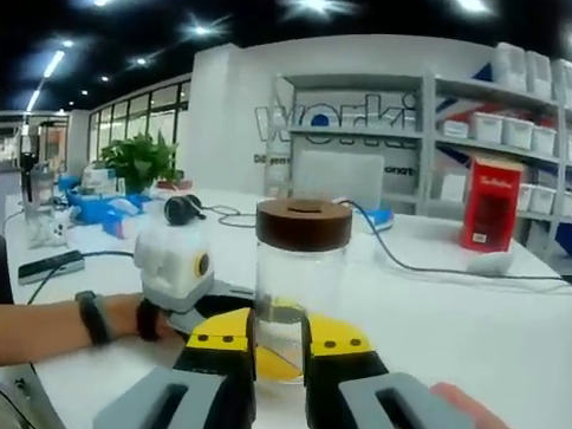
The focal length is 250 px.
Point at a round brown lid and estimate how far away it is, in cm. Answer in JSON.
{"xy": [301, 226], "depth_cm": 16.9}
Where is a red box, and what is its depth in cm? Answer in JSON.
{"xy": [495, 179], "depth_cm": 51.3}
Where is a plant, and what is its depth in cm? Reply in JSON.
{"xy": [141, 161], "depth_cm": 78.3}
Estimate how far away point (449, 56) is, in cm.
206.3
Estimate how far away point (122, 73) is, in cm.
365.9
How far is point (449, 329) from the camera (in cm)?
26.3
